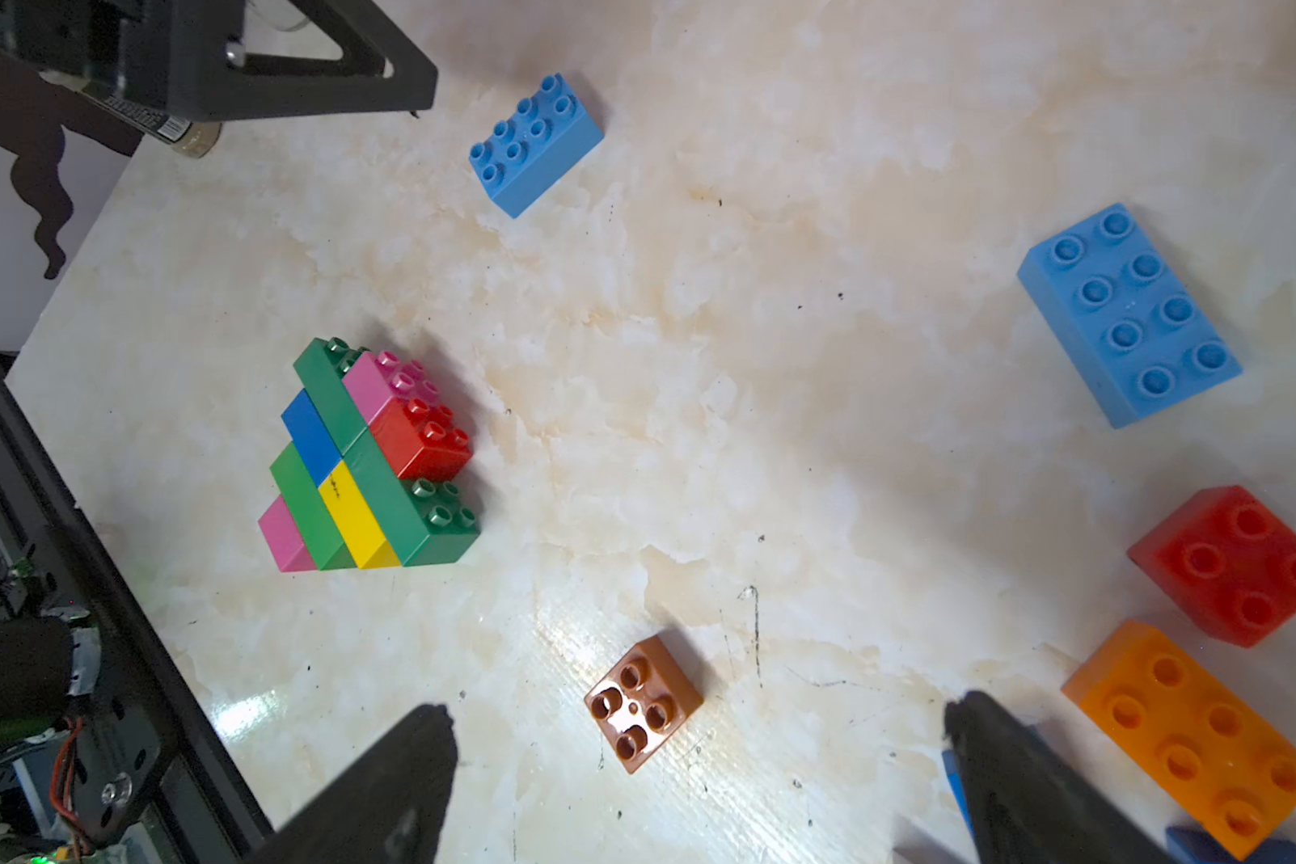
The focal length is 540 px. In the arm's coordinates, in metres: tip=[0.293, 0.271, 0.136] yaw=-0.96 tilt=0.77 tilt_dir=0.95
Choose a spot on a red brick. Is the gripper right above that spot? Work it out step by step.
Red brick: at (1235, 563)
Going straight down, the gripper lands at: (809, 650)
Offset right in the image ≈ 0.129 m
Offset up in the image ≈ 0.029 m
Image right, in the arm's axes = (cos(yaw), sin(yaw)) = (cos(-0.96), sin(-0.96)) = (0.574, -0.819)
Image up, in the arm's axes = (-sin(yaw), cos(yaw)) = (0.819, 0.574)
Move = offset right * image right + offset up * image up = 0.129 * (0.574, -0.819) + 0.029 * (0.819, 0.574) = (0.098, -0.089) m
Goal = tip + move = (0.293, 0.271) + (0.098, -0.089) = (0.391, 0.182) m
Distance to move = sqrt(0.098^2 + (-0.089)^2) = 0.132 m
Lined up (within 0.02 m)? 0.132 >= 0.02, so no
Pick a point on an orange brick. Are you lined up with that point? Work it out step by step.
Orange brick: at (1192, 739)
Going straight down, the gripper lands at: (809, 650)
Offset right in the image ≈ 0.111 m
Offset up in the image ≈ -0.016 m
Image right, in the arm's axes = (cos(yaw), sin(yaw)) = (cos(-0.96), sin(-0.96)) = (0.574, -0.819)
Image up, in the arm's axes = (-sin(yaw), cos(yaw)) = (0.819, 0.574)
Move = offset right * image right + offset up * image up = 0.111 * (0.574, -0.819) + (-0.016) * (0.819, 0.574) = (0.051, -0.100) m
Goal = tip + move = (0.293, 0.271) + (0.051, -0.100) = (0.344, 0.171) m
Distance to move = sqrt(0.051^2 + (-0.100)^2) = 0.112 m
Lined up (within 0.02 m)? 0.112 >= 0.02, so no
